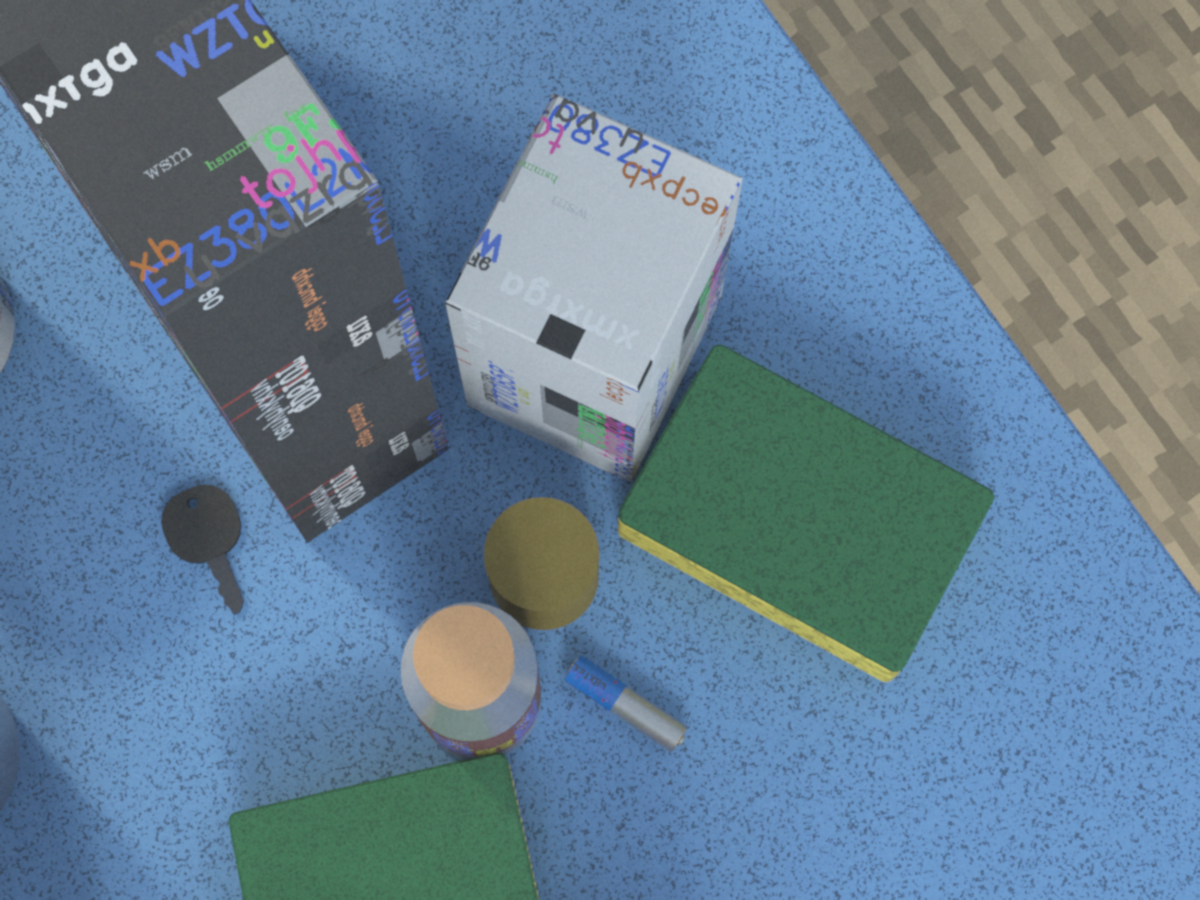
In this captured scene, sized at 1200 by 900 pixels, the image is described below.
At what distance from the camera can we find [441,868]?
750 millimetres

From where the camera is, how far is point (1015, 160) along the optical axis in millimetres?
1727

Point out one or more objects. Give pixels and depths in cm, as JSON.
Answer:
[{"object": "cylinder", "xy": [542, 563], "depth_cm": 76.3}, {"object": "bottle", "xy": [472, 679], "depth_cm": 69.1}]

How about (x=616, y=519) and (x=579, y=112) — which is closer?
(x=579, y=112)

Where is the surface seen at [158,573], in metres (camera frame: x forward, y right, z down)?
(0.803, -0.153, 0.043)

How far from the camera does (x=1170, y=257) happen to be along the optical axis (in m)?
1.710

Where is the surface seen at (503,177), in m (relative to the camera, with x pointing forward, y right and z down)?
(0.837, -0.035, -0.098)

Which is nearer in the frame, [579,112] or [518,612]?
[579,112]

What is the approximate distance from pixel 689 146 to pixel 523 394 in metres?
0.134

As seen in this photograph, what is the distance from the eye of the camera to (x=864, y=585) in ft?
2.529

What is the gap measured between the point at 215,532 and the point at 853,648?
22.3cm

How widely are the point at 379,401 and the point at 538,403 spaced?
0.238ft

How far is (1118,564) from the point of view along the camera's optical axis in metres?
0.805

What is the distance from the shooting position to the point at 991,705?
794 mm

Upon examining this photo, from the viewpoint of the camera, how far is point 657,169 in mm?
703

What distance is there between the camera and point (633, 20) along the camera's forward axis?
851 mm

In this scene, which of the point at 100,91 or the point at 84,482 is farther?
the point at 84,482

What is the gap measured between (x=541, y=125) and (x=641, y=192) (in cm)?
3.7
